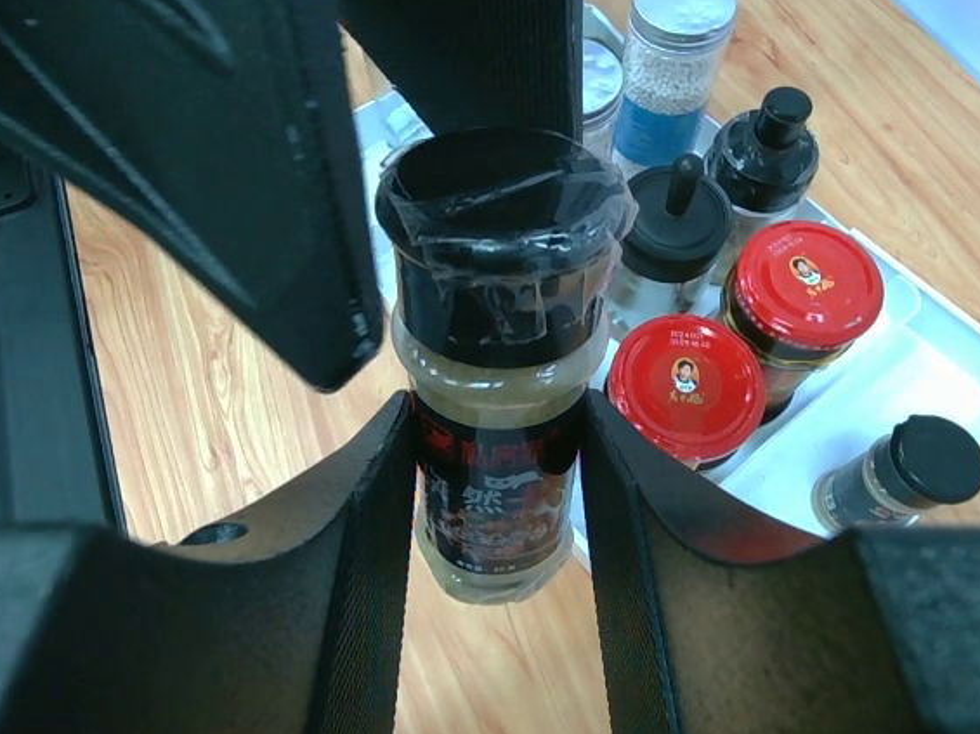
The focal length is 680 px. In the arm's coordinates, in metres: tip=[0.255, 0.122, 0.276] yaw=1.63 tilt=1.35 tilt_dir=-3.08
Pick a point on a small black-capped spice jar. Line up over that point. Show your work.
Small black-capped spice jar: pixel (925, 464)
Going straight down, the gripper lands at: (502, 413)
Gap right in the picture ~ 0.189 m
Gap up in the picture ~ 0.032 m, after correcting for the viewing angle (in raw pixels, the point is below the landing spot)
Picture right, in the arm's axes = (cos(yaw), sin(yaw)) = (cos(1.63), sin(1.63)) = (-0.059, 0.998)
Picture up, in the arm's axes = (-sin(yaw), cos(yaw)) = (-0.998, -0.059)
Move = gap right * picture right + gap up * picture up = 0.189 * (-0.059, 0.998) + 0.032 * (-0.998, -0.059) = (-0.043, 0.187) m
Target = tip + move = (0.255, 0.122) + (-0.043, 0.187) = (0.212, 0.309) m
Distance to move = sqrt((-0.043)**2 + 0.187**2) = 0.192 m
Lined up before moving (within 0.02 m)? 0.192 >= 0.02, so no
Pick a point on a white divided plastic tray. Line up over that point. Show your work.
White divided plastic tray: pixel (925, 360)
Going straight down, the gripper lands at: (502, 413)
Gap right in the picture ~ 0.272 m
Gap up in the picture ~ 0.129 m
Picture right, in the arm's axes = (cos(yaw), sin(yaw)) = (cos(1.63), sin(1.63)) = (-0.059, 0.998)
Picture up, in the arm's axes = (-sin(yaw), cos(yaw)) = (-0.998, -0.059)
Move = gap right * picture right + gap up * picture up = 0.272 * (-0.059, 0.998) + 0.129 * (-0.998, -0.059) = (-0.145, 0.264) m
Target = tip + move = (0.255, 0.122) + (-0.145, 0.264) = (0.110, 0.386) m
Distance to move = sqrt((-0.145)**2 + 0.264**2) = 0.301 m
Lined up before moving (within 0.02 m)? 0.301 >= 0.02, so no
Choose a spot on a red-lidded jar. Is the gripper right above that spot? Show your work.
Red-lidded jar: pixel (686, 380)
Going straight down, the gripper lands at: (502, 413)
Gap right in the picture ~ 0.077 m
Gap up in the picture ~ 0.060 m
Picture right, in the arm's axes = (cos(yaw), sin(yaw)) = (cos(1.63), sin(1.63)) = (-0.059, 0.998)
Picture up, in the arm's axes = (-sin(yaw), cos(yaw)) = (-0.998, -0.059)
Move = gap right * picture right + gap up * picture up = 0.077 * (-0.059, 0.998) + 0.060 * (-0.998, -0.059) = (-0.064, 0.073) m
Target = tip + move = (0.255, 0.122) + (-0.064, 0.073) = (0.191, 0.195) m
Distance to move = sqrt((-0.064)**2 + 0.073**2) = 0.097 m
Lined up (within 0.02 m)? 0.097 >= 0.02, so no
